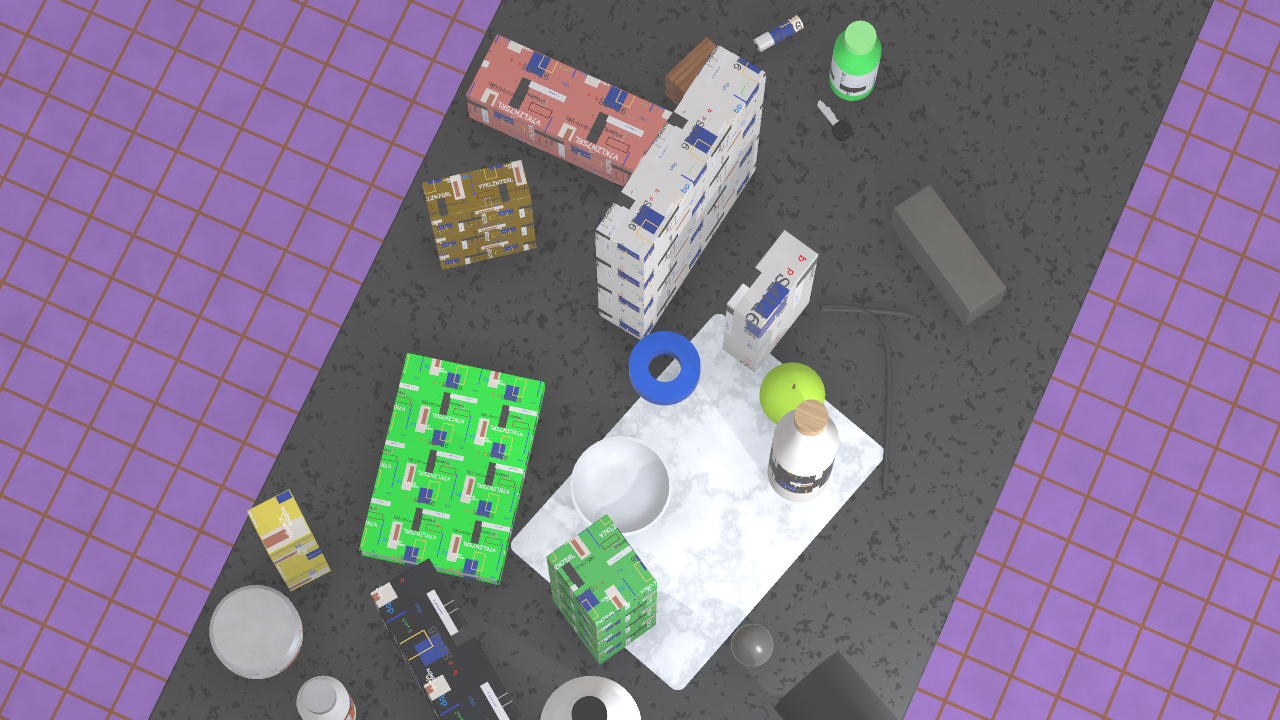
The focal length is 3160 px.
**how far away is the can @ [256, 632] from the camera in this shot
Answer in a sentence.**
The depth is 9.7 ft.

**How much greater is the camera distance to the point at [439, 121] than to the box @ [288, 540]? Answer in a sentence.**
It's 3.7 ft deeper.

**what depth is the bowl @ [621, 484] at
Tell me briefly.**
Close to 9.9 ft.

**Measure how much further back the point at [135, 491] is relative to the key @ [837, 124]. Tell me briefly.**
Roughly 2.3 ft farther from the camera.

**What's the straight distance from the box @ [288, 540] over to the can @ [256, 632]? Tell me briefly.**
Just about 0.6 ft.

